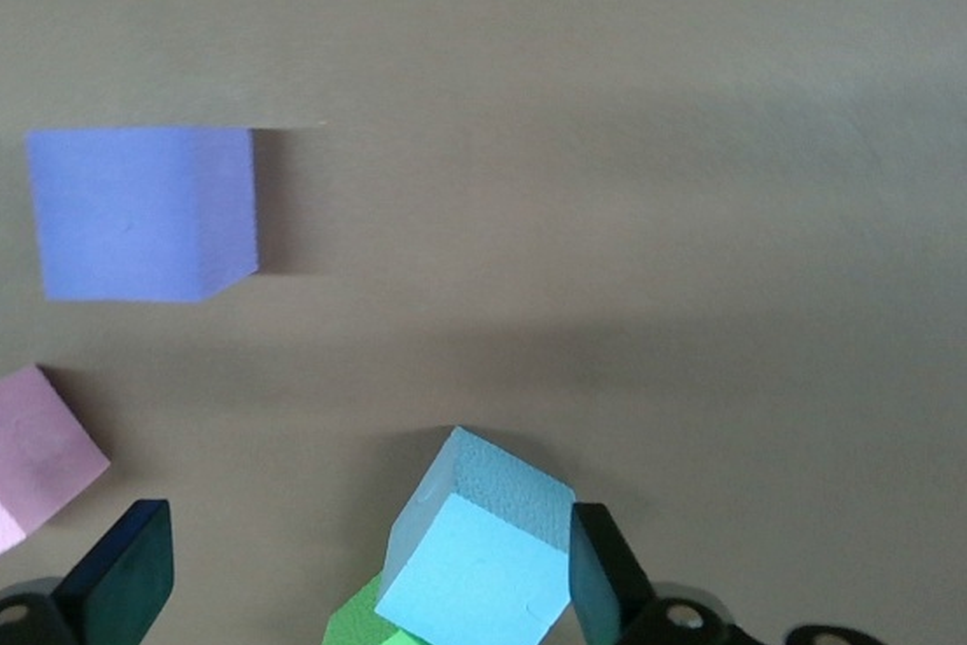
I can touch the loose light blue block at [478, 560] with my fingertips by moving 34 millimeters right, 45 millimeters down and 79 millimeters forward.
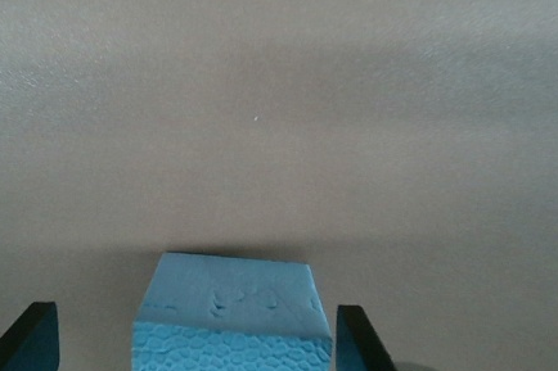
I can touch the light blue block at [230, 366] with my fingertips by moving 11 millimeters right, 1 millimeter down and 19 millimeters back.
